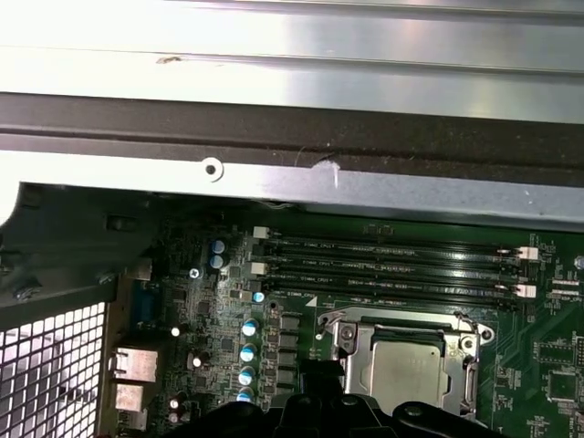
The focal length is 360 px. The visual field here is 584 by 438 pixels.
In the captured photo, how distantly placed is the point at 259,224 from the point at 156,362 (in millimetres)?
95

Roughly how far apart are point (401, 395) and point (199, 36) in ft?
0.880

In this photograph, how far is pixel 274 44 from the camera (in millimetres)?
251

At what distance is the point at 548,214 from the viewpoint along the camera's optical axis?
6.8 cm

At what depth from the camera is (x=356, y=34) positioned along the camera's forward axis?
247 mm

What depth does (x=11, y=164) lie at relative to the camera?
76mm

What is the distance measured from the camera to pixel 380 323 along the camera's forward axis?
212 mm

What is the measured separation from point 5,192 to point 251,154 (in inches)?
2.14

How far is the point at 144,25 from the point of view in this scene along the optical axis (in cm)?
25.3

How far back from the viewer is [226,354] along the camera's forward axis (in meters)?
0.219

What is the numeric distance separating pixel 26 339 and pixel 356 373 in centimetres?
16.1

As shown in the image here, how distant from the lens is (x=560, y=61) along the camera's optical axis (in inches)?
9.35

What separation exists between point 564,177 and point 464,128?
0.070 ft

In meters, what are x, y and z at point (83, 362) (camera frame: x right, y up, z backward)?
(-0.100, -0.067, -0.172)

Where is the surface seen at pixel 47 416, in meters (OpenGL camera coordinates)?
(-0.103, -0.081, -0.150)

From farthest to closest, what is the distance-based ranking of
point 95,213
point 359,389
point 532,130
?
point 359,389
point 95,213
point 532,130

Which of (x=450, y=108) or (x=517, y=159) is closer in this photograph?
(x=517, y=159)

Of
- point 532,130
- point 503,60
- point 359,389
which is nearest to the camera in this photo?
point 532,130

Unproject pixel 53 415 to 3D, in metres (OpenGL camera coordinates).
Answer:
(-0.103, -0.083, -0.154)

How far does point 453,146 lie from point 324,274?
0.155 m

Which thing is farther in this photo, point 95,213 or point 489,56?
point 489,56

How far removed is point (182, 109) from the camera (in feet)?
0.237
